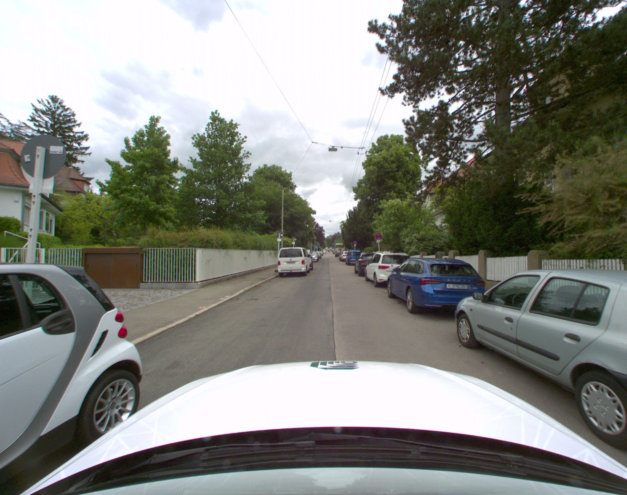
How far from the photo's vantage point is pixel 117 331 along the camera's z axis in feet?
8.92

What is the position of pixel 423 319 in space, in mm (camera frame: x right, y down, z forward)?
(2610, 1679, 6643)

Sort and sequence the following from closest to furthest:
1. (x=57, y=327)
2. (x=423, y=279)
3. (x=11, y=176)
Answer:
1. (x=57, y=327)
2. (x=423, y=279)
3. (x=11, y=176)

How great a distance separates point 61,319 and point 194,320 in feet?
17.5

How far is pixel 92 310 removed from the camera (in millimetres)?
2527

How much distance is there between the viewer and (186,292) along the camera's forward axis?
11321mm

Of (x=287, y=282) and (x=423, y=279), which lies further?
(x=287, y=282)

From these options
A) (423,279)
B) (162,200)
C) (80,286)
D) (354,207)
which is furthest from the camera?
(354,207)

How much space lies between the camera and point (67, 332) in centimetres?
227

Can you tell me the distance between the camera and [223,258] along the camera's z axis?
15.6 m

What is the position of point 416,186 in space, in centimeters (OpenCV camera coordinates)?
(531, -311, 1448)

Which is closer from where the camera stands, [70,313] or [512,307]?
[70,313]

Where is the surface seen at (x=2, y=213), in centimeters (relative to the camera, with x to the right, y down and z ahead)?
(-1983, -214, 1970)

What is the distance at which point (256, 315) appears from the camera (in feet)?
24.1

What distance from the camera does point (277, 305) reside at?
28.6ft

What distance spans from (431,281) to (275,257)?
2486 cm

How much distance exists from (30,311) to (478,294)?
4.97m

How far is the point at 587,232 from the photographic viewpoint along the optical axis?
5.79 meters

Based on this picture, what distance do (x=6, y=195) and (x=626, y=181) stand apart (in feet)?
97.5

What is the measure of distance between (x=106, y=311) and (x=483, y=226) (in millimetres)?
11053

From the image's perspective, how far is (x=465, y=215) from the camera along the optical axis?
10944mm

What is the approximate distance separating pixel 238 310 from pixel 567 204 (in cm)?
872

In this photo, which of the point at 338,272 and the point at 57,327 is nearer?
the point at 57,327
